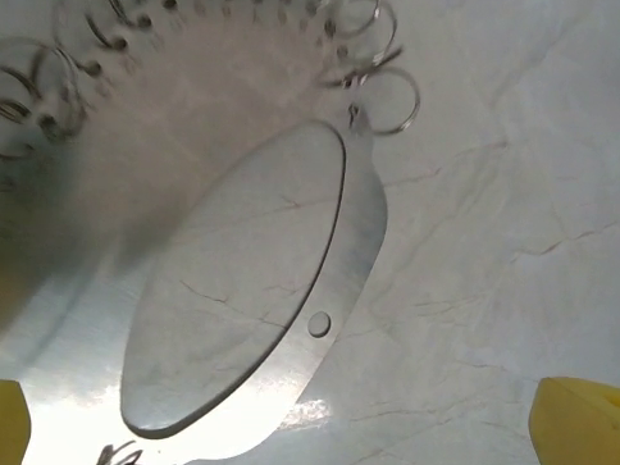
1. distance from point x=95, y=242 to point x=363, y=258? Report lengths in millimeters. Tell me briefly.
Somewhere around 91 millimeters.
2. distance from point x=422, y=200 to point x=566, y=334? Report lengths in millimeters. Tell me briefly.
Somewhere around 106 millimeters.
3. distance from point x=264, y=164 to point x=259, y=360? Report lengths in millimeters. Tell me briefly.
Somewhere around 65 millimeters.
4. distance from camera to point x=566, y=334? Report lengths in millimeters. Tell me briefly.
Maybe 238 millimeters.
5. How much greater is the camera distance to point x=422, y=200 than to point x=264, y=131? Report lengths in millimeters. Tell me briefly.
Around 33 millimeters, I think.
